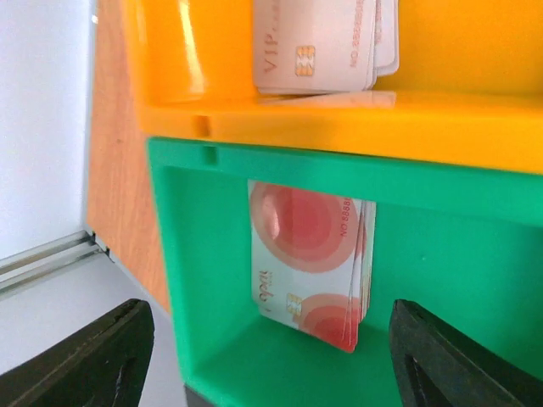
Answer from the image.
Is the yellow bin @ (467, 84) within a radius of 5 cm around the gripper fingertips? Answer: no
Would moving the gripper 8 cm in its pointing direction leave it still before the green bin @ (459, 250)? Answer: no
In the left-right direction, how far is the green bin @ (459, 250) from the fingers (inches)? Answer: 3.2 in to the right
